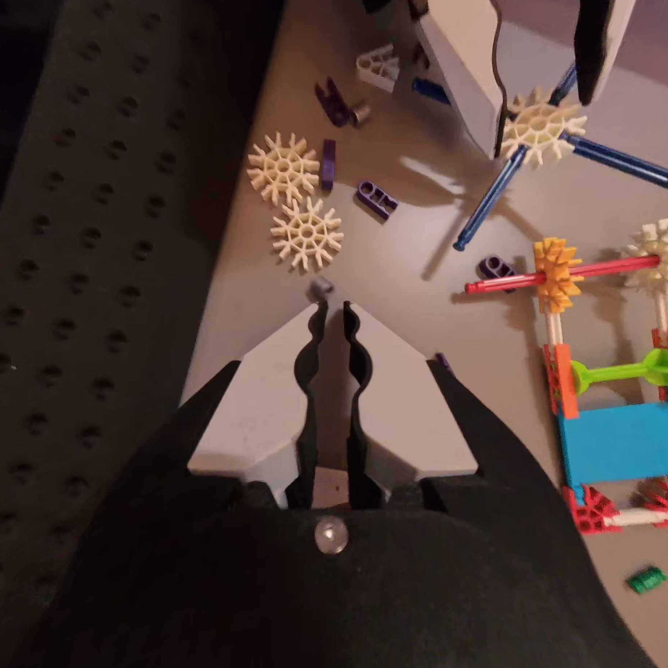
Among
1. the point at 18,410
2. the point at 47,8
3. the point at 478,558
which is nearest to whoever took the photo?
the point at 478,558

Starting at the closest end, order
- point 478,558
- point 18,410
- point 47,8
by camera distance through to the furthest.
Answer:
1. point 478,558
2. point 18,410
3. point 47,8

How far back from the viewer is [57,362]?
0.131m

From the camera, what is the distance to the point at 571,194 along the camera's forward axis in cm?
16.5

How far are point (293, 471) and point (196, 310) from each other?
0.351 feet

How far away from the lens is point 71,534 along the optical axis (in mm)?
129

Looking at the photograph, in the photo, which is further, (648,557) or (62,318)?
(648,557)

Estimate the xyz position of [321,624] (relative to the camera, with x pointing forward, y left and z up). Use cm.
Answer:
(4.0, 0.2, -4.0)

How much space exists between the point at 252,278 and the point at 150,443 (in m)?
0.104

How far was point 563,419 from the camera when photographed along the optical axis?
151 millimetres

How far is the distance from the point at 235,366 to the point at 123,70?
0.157 m

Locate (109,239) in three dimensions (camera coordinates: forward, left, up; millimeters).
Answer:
(134, 103, 43)

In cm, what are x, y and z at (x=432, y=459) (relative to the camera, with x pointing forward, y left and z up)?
(6.6, -2.2, -2.8)

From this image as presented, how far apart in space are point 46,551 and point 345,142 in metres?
0.243

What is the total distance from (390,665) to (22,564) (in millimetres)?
178

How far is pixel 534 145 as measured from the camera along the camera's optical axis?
134mm

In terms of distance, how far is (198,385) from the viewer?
0.153 metres

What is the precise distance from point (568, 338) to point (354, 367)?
13.3 centimetres

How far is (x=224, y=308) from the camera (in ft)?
0.510

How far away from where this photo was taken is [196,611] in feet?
0.136

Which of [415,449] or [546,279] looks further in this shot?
[546,279]

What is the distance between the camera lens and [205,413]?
7.6cm

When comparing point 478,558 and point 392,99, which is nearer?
point 478,558
